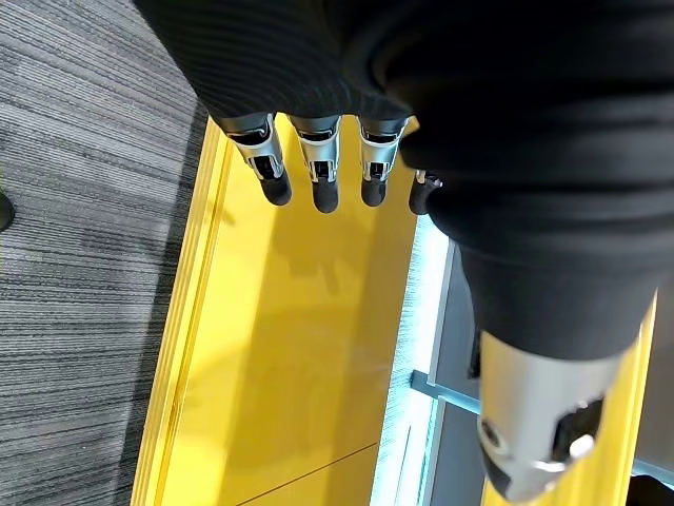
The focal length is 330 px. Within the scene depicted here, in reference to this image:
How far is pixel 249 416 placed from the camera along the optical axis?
449mm

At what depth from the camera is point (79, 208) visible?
0.480 m

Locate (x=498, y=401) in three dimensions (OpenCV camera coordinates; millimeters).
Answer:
(34, 28, 72)

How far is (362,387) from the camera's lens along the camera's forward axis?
2.108 ft

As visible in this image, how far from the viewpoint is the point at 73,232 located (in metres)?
0.475

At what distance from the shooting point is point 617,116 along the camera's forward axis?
4.3 centimetres

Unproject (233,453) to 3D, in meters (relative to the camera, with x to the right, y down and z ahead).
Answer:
(-0.145, 0.238, 0.433)

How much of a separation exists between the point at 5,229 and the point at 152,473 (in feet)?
1.193

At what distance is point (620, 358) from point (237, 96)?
0.343 feet

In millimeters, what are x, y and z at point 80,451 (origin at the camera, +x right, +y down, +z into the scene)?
(-384, 261, 479)

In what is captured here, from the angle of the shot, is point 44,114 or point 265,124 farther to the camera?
point 44,114

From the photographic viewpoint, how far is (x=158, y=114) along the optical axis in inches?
21.81

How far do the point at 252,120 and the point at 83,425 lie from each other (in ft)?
1.890

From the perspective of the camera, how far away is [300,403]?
0.520 metres

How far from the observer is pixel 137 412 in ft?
1.745

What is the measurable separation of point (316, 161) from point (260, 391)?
38.6 centimetres

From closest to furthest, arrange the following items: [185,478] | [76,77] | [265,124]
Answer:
[265,124]
[185,478]
[76,77]

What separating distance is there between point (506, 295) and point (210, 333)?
0.395m

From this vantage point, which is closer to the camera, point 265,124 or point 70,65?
point 265,124

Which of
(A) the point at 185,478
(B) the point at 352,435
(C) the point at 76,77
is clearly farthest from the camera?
(B) the point at 352,435

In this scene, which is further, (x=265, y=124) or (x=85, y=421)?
(x=85, y=421)

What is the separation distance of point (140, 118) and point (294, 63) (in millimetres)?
596

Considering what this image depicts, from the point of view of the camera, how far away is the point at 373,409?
676mm
